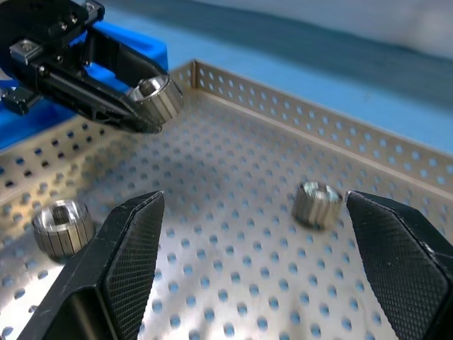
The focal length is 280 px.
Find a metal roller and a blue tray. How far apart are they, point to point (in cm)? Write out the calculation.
Metal roller: pixel (316, 205), depth ≈ 21.0 cm
Blue tray: pixel (30, 124), depth ≈ 22.3 cm
Offset in the image plane ≈ 23.5 cm
Depth offset = 22.3 − 21.0 = 1.3 cm
Total distance = √(offset in the image plane² + depth offset²) = √(23.5² + 1.3²) = 23.5 cm
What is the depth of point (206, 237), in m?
0.208
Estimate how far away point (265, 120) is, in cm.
32.0
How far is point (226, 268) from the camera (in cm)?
19.1
